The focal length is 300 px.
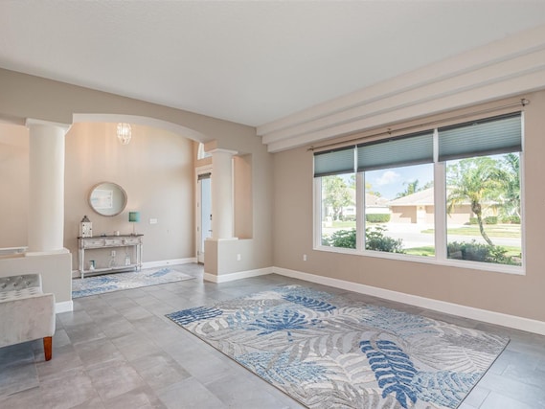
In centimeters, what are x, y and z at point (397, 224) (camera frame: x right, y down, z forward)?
(197, 32, 473)

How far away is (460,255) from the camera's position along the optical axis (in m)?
4.02

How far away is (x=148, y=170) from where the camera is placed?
770 centimetres

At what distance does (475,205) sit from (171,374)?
4003mm

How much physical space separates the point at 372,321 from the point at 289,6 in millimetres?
3499

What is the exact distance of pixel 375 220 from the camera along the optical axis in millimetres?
5039

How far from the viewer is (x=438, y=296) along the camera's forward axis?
411 centimetres

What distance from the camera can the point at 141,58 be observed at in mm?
3502

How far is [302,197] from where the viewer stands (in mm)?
6192

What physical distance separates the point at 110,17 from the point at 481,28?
3500 millimetres

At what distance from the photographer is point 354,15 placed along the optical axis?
9.01ft

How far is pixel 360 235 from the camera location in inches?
205

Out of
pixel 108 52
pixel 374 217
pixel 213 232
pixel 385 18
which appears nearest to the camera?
pixel 385 18

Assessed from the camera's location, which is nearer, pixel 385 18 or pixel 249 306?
pixel 385 18

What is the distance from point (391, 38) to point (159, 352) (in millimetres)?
3927

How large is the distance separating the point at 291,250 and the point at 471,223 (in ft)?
11.1

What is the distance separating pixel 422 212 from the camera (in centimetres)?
442

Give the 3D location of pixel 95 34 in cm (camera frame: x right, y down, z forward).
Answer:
(-177, -169, 302)

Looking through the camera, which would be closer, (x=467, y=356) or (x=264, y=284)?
(x=467, y=356)

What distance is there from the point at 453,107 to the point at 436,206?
132cm

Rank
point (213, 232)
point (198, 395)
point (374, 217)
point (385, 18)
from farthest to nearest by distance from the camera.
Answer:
point (213, 232), point (374, 217), point (385, 18), point (198, 395)

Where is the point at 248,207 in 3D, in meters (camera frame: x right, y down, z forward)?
(-0.51, 0.06, 6.49)

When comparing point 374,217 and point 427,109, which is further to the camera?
point 374,217
